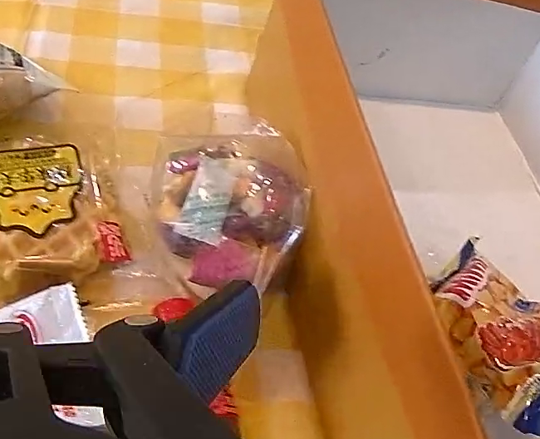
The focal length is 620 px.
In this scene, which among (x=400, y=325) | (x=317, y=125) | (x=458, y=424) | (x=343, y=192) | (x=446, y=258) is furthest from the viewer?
(x=446, y=258)

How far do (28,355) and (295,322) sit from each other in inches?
8.31

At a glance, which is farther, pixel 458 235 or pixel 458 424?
pixel 458 235

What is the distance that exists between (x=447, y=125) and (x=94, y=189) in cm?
25.5

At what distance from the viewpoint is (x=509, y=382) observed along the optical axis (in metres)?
0.242

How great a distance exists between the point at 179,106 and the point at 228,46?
7.3 cm

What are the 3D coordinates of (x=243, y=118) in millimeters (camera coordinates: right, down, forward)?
(-17, -61, 377)

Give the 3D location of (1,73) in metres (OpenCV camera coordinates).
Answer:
(-0.134, -0.065, 0.278)

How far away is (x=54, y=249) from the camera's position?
10.24 inches

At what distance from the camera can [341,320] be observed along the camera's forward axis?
0.806ft

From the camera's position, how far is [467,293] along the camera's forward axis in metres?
0.269

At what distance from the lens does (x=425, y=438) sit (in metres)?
0.188

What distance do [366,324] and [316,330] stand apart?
0.049 m

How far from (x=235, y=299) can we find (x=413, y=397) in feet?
0.316

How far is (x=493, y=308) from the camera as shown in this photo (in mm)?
265

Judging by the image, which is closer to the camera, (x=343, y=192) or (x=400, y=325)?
(x=400, y=325)

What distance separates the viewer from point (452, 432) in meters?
0.174

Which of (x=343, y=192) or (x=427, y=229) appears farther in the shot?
(x=427, y=229)

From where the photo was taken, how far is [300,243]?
0.286 m

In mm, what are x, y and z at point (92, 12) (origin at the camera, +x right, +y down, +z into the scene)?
(-126, -134, 396)

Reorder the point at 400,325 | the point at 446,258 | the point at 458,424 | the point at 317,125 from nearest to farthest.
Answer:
the point at 458,424
the point at 400,325
the point at 317,125
the point at 446,258

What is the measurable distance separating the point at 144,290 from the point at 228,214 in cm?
5.9

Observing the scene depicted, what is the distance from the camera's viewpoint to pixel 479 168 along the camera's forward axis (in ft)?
1.330
